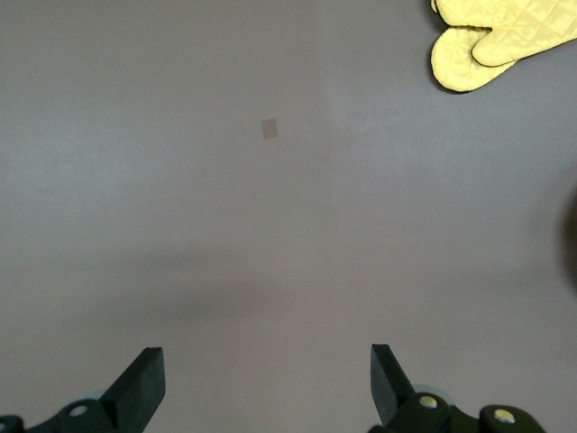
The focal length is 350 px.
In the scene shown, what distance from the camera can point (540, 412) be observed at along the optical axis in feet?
1.963

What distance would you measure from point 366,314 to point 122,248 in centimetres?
42.7

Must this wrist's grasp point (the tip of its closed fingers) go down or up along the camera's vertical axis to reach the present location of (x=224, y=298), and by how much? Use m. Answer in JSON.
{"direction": "down", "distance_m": 0.069}

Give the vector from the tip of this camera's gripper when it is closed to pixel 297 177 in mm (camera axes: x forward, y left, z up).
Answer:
(400, -20, 132)

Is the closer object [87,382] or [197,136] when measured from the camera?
[197,136]

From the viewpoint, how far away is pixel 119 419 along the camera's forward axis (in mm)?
115

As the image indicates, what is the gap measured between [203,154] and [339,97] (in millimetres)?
236

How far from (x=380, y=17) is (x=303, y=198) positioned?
302 mm

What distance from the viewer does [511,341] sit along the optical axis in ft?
1.923

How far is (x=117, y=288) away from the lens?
597mm

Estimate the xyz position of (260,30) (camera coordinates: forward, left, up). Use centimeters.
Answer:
(54.2, 4.9, 29.7)

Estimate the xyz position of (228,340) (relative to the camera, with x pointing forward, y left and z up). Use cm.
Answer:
(60.1, 10.8, -20.7)

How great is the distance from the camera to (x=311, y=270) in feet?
1.908

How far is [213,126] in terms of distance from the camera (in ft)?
1.839

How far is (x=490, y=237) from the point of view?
0.567 meters

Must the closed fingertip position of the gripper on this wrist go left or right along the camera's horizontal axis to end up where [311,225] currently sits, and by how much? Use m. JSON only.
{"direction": "right", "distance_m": 0.043}

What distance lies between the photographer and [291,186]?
22.31 inches

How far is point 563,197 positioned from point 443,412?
611 millimetres

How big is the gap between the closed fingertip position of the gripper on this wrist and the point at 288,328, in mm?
447

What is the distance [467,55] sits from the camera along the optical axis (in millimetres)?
522

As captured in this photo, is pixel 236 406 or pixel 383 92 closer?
pixel 383 92

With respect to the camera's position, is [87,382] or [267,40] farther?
[87,382]

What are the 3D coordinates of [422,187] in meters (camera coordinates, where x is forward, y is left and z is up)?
(0.561, -0.211, 0.054)

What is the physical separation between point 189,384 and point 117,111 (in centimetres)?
48.0

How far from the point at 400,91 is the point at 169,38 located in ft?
1.229
